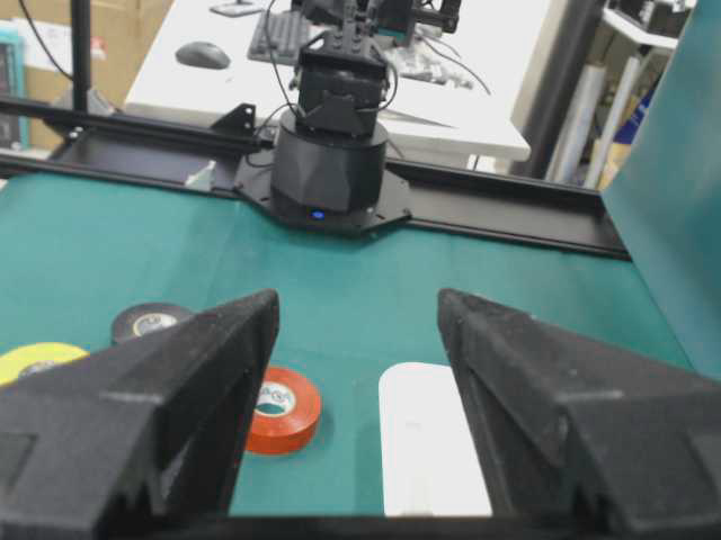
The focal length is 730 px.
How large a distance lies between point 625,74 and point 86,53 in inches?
87.50

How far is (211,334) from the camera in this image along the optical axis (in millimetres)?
93

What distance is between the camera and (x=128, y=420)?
2.53 inches

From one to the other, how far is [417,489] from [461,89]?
1.150 m

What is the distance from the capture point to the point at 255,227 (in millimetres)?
787

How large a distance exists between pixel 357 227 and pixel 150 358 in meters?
0.714

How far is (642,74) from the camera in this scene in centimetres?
270.0

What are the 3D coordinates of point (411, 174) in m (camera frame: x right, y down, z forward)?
(0.075, -0.142, 0.981)

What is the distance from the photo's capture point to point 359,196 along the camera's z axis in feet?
2.663

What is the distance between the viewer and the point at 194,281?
26.78 inches

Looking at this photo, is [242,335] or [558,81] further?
[558,81]

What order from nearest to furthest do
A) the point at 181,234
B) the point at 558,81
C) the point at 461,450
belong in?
the point at 461,450 < the point at 181,234 < the point at 558,81

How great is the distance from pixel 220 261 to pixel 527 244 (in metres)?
0.370

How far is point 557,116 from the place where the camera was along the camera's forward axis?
2808 millimetres

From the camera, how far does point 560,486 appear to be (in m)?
0.077

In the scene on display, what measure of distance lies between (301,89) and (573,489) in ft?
2.401

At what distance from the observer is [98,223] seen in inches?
29.03

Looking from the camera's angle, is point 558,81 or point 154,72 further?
point 558,81

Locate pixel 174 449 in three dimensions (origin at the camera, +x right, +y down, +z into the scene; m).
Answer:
(-0.018, 0.017, 0.074)

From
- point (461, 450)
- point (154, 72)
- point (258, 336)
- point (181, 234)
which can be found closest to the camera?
point (461, 450)

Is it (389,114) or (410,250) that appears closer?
(410,250)

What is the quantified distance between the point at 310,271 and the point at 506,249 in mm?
253

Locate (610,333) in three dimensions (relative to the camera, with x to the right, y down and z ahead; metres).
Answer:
(0.255, 0.053, 0.735)
